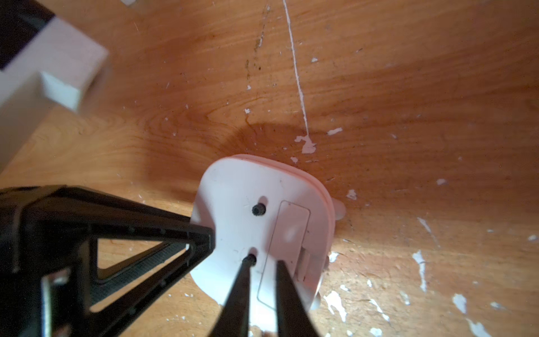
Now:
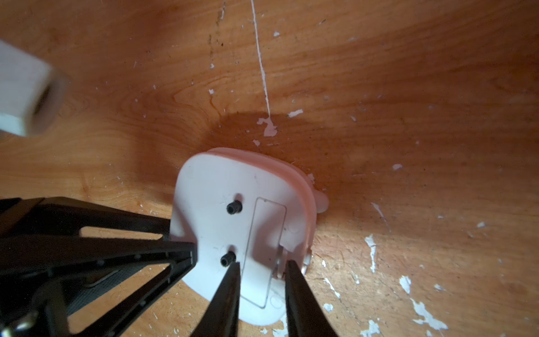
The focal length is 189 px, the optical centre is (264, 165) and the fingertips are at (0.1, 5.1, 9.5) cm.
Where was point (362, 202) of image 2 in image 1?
[407, 218]
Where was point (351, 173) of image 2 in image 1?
[394, 189]
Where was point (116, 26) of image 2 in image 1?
[150, 51]
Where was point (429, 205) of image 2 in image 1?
[477, 219]
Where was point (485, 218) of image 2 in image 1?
[535, 231]
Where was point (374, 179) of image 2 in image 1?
[418, 194]
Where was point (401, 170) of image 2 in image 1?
[445, 185]
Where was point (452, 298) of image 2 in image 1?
[512, 316]
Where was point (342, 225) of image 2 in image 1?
[387, 242]
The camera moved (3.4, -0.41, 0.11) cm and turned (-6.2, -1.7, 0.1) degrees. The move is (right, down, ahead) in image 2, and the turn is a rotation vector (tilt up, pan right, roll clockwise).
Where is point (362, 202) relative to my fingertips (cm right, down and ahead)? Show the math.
Same point in image 1: (407, 218)
Lens distortion: small
Without the rotation = (407, 218) rotated by (6.2, 1.7, -0.1) degrees = (412, 197)
Disparity in x = 412 − 362 = 50 px
Pixels from centre = 412 − 264 = 148 px
Depth = (focal length × move right − pixels from centre × move ahead) / disparity = (189 × 3.4 − 148 × 0.11) / 50 = (642.6 − 16.28) / 50 = 626.32 / 50 = 12.5 cm
Right of the camera = (x − centre x) × depth / focal length = (362 − 264) × 12.5 / 189 = 6.5 cm
Down from the camera = (y − centre y) × depth / focal length = (202 − 165) × 12.5 / 189 = 2.4 cm
From the fingertips = (right, down, depth) − fingertips = (6.5, 2.4, 12.5) − (0.1, 5.1, 9.5) = (6.4, -2.7, 3.0) cm
Is that point where the fingertips would close? no
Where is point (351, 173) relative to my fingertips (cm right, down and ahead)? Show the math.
Same point in image 1: (394, 189)
Lens distortion: small
Without the rotation = (394, 189) rotated by (6.2, 1.7, -0.1) degrees = (401, 168)
Disparity in x = 401 − 351 = 50 px
Pixels from centre = 401 − 264 = 137 px
Depth = (focal length × move right − pixels from centre × move ahead) / disparity = (189 × 3.4 − 137 × 0.11) / 50 = (642.6 − 15.07) / 50 = 627.53 / 50 = 12.6 cm
Right of the camera = (x − centre x) × depth / focal length = (351 − 264) × 12.6 / 189 = 5.8 cm
Down from the camera = (y − centre y) × depth / focal length = (173 − 165) × 12.6 / 189 = 0.5 cm
From the fingertips = (right, down, depth) − fingertips = (5.8, 0.5, 12.6) − (0.1, 5.1, 9.5) = (5.7, -4.6, 3.1) cm
Is that point where the fingertips would close? no
